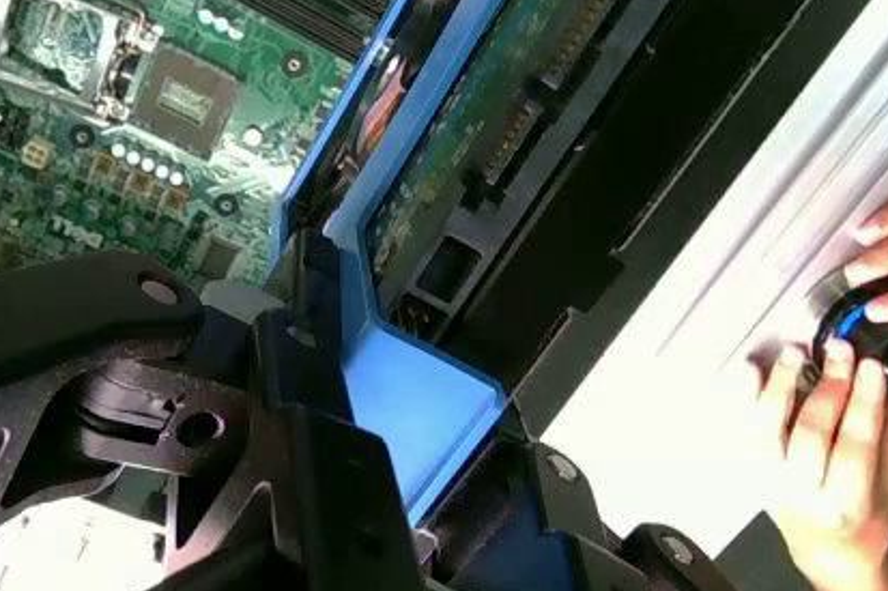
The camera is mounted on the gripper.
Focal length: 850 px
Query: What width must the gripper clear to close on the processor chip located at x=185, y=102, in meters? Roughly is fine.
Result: It measures about 0.04 meters.
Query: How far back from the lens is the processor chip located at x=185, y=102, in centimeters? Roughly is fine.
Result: It's about 39 centimeters away.
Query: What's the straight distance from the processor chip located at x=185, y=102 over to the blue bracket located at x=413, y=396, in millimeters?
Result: 307 millimeters
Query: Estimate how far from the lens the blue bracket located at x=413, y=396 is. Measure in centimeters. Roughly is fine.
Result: It's roughly 13 centimeters from the lens.
